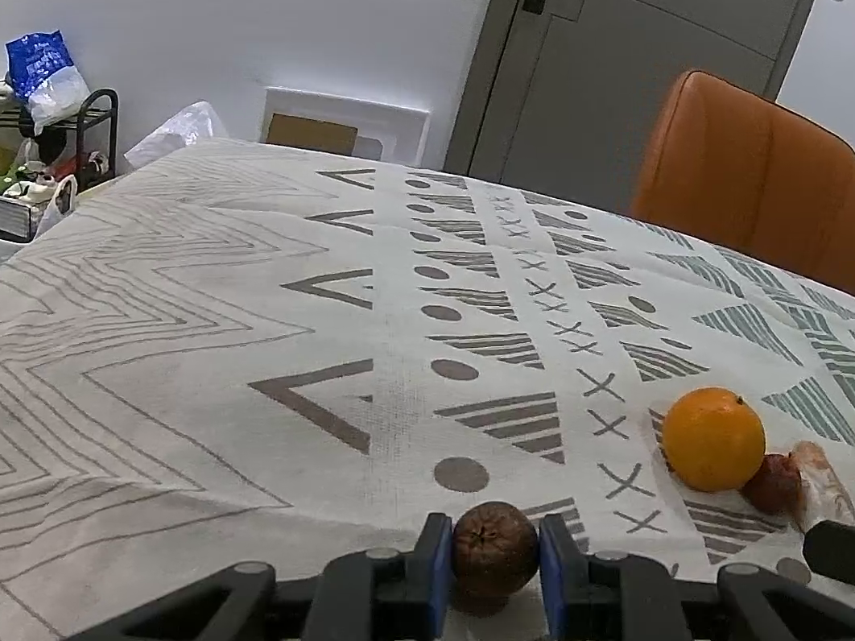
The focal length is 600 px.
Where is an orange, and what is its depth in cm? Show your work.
Location: (712, 435)
Endpoints: (713, 387), (713, 491)
Size in the image = 491 − 387 = 104 px
Real size ≈ 4.1 cm
Depth = focal length × real size / size in the image = 600 × 4.1 / 104 = 23.7 cm
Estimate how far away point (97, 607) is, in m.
0.117
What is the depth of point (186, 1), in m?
1.214
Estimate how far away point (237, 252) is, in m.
0.273
